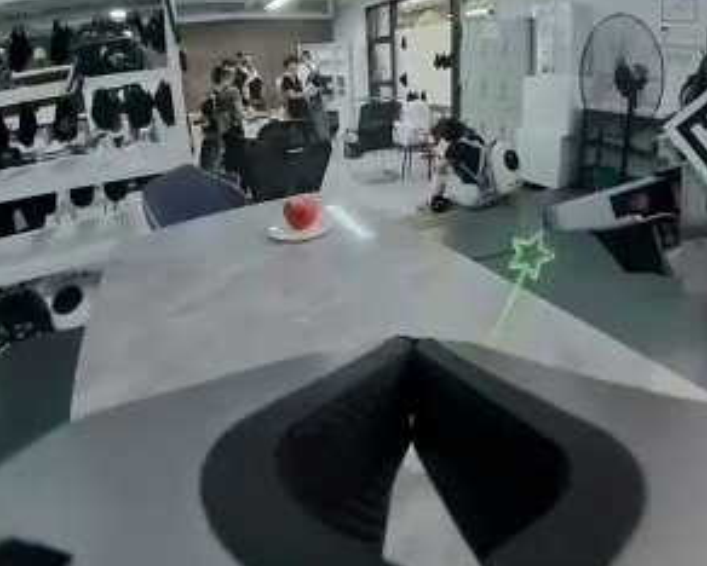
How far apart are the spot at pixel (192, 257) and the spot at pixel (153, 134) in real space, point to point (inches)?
roughly 68.5 in

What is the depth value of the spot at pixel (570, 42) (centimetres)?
About 229.7 cm.

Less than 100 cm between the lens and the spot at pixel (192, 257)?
yes

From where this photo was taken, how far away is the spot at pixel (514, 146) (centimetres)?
About 320.5 cm.

